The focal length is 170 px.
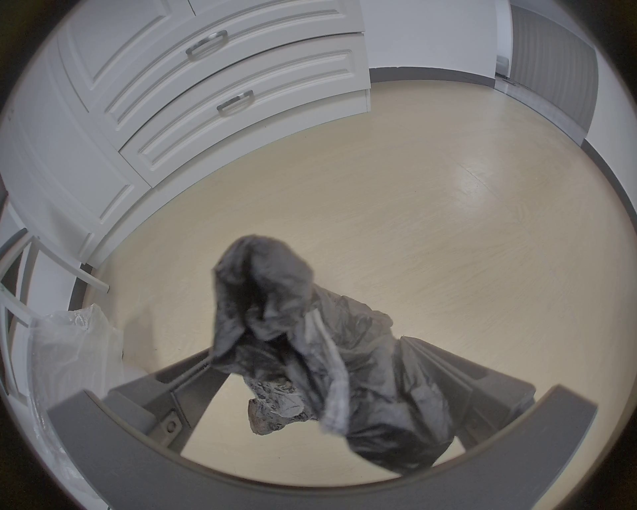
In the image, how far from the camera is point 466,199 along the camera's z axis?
9.03 inches

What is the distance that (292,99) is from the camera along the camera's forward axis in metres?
0.379

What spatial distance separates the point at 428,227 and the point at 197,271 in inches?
15.89

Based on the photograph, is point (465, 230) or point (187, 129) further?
point (187, 129)

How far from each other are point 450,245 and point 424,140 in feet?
1.002

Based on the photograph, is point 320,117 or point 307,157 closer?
point 307,157

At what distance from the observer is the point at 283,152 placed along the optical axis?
0.427 metres

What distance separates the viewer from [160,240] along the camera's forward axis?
39.2 cm

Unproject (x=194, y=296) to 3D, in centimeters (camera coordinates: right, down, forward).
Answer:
(-21.9, 7.1, 26.1)

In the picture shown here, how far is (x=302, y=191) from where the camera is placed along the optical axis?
0.321 m

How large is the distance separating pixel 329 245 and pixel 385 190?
0.465 feet

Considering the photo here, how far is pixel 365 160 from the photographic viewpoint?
1.077 feet

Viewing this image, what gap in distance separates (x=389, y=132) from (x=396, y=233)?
1.086 ft

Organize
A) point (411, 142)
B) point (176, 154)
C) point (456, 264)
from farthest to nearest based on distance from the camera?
point (176, 154) > point (411, 142) > point (456, 264)

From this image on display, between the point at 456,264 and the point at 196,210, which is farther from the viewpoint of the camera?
the point at 196,210

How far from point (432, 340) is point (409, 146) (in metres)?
0.391

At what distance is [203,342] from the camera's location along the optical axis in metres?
0.215

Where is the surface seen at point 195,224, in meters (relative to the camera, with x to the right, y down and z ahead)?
(-0.301, -0.078, 0.367)

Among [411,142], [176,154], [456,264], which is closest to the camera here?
[456,264]

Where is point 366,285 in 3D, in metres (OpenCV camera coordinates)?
(0.060, 0.036, 0.206)

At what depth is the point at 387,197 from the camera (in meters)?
0.266

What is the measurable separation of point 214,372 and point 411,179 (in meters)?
0.359

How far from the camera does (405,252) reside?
0.703 ft
